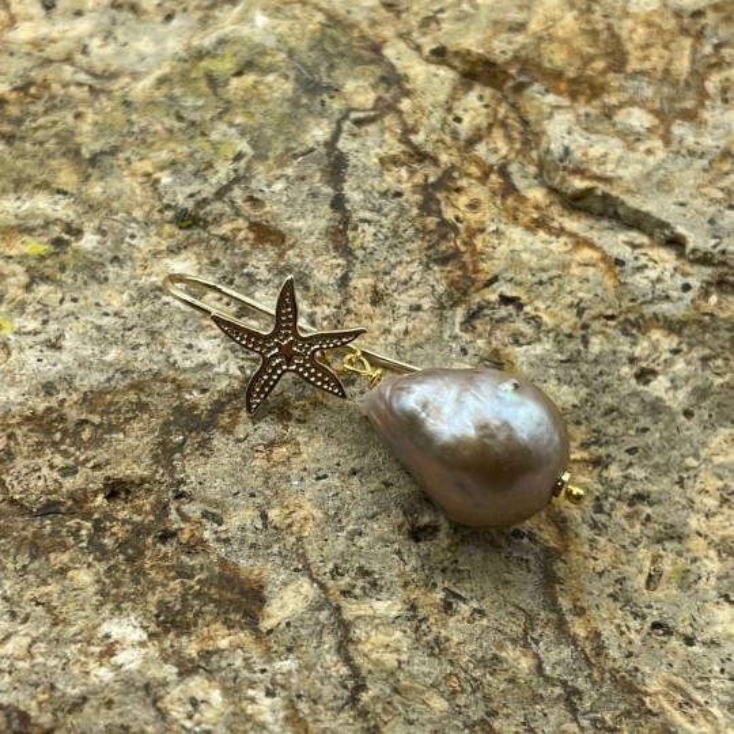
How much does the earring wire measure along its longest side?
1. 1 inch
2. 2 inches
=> 1
